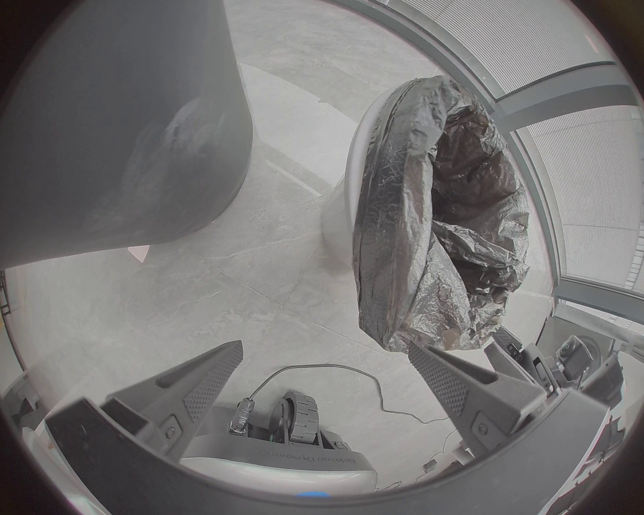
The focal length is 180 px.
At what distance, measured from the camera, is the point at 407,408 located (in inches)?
17.99

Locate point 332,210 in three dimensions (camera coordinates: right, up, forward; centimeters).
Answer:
(1.9, 8.8, 32.7)

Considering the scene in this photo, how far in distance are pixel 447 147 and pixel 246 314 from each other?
41.2cm

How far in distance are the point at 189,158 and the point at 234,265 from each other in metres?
0.225

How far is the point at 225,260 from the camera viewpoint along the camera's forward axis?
0.305 meters

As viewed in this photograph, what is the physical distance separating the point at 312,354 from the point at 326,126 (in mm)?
483

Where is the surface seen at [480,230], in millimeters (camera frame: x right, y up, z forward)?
(182, 31, 157)

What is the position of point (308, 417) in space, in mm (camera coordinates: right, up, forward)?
(-28, -316, 271)

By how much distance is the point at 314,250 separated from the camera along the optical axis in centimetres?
33.5

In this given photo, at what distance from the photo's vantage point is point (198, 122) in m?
0.099

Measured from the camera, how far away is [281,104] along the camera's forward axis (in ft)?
0.937

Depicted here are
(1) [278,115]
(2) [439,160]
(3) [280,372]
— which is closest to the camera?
(2) [439,160]

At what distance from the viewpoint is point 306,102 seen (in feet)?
0.964

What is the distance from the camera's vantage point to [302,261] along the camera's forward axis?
0.333m

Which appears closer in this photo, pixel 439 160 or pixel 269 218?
pixel 439 160

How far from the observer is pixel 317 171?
31.8 cm

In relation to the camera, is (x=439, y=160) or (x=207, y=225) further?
(x=207, y=225)

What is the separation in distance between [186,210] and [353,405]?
22.92 inches

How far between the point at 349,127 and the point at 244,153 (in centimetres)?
22.7

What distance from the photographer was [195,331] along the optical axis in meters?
0.305

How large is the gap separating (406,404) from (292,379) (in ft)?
1.393

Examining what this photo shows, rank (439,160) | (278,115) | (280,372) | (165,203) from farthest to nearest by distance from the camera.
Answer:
(280,372) > (278,115) > (439,160) > (165,203)
